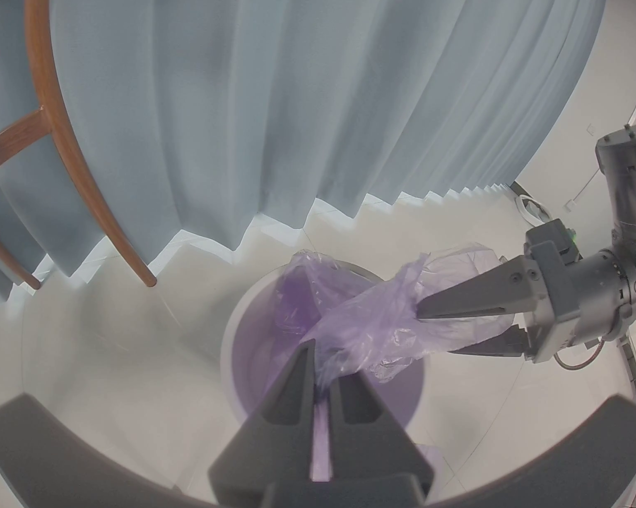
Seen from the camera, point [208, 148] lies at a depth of 27.3 cm.
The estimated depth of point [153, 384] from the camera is 30.2 cm.
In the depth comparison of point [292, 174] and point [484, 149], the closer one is point [292, 174].
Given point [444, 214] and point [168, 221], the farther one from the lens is point [444, 214].
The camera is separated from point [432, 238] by 73.9 cm.
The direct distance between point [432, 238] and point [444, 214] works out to 21.8 cm.
